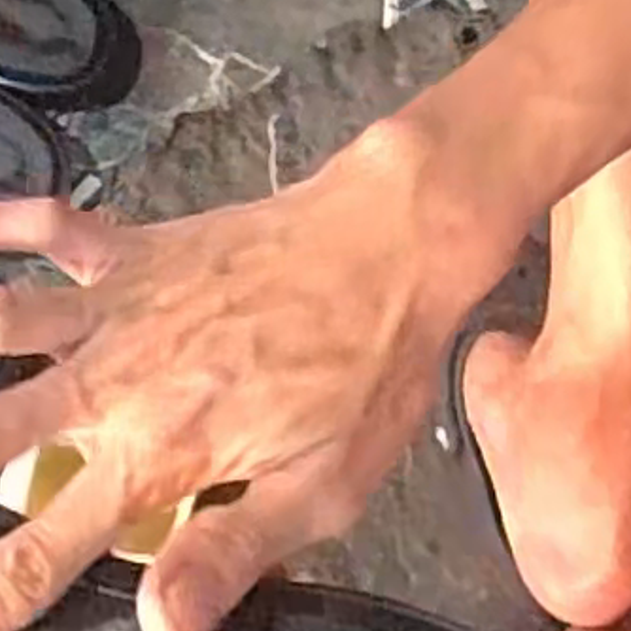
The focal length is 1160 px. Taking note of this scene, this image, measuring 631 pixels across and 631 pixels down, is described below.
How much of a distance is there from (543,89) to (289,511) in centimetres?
15.3

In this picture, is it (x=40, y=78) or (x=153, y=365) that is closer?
(x=153, y=365)

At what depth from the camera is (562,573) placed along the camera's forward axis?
0.578 metres

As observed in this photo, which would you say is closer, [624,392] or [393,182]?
[393,182]

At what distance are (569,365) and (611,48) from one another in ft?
0.745

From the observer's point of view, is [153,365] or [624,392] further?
[624,392]

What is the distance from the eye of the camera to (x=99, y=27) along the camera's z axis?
0.751m

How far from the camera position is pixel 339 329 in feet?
1.055

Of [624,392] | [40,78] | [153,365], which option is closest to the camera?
[153,365]

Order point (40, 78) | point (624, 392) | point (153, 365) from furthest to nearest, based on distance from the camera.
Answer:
point (40, 78)
point (624, 392)
point (153, 365)

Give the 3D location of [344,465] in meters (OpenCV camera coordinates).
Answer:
(0.007, 0.039, 0.316)

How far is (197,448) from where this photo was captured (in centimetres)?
31.4

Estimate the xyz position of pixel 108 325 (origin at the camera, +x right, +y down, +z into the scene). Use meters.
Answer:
(-0.057, 0.003, 0.318)

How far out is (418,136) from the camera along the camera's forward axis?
34.2cm

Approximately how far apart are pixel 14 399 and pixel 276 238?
0.285 ft

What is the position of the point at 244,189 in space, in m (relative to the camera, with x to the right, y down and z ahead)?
(-0.045, -0.080, 0.725)

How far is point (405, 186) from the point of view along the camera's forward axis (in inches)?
13.21

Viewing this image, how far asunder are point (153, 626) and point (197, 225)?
0.122 m

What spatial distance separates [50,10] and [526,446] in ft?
1.367

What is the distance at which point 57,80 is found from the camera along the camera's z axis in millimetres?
732

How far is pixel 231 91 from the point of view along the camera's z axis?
76.6 cm

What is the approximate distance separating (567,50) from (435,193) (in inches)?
2.90

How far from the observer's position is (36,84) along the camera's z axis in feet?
2.396
